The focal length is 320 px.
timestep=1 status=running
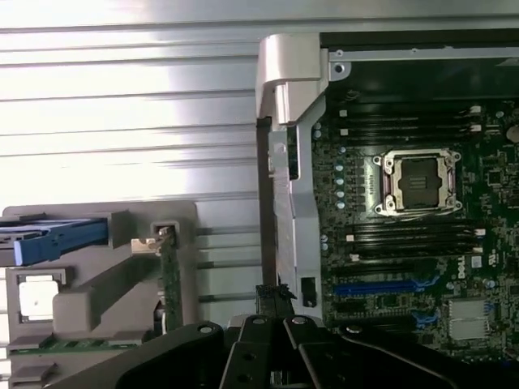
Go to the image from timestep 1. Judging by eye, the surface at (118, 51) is 36.5 cm from the camera.
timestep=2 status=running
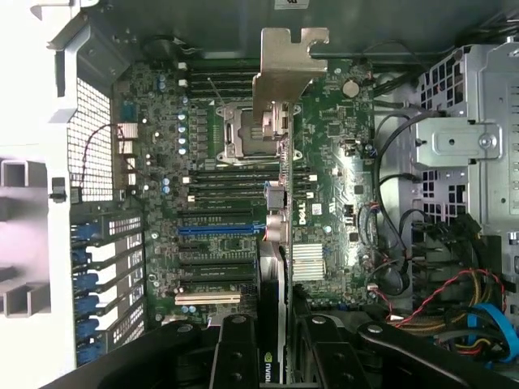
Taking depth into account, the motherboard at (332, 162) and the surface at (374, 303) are 18.2 cm apart.
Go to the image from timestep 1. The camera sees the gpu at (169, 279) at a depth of 30.3 cm.
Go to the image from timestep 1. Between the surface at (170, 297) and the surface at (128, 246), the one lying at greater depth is the surface at (128, 246).
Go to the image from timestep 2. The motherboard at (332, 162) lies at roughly 39.2 cm from the camera.
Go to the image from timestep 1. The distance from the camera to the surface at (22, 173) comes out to 36.8 cm.
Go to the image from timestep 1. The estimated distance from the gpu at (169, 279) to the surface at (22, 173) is 22.8 cm.
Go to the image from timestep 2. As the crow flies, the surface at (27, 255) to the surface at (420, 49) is 54.7 cm.
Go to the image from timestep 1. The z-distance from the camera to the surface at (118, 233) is 34.1 cm.
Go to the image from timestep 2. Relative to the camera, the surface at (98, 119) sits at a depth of 31.7 cm.
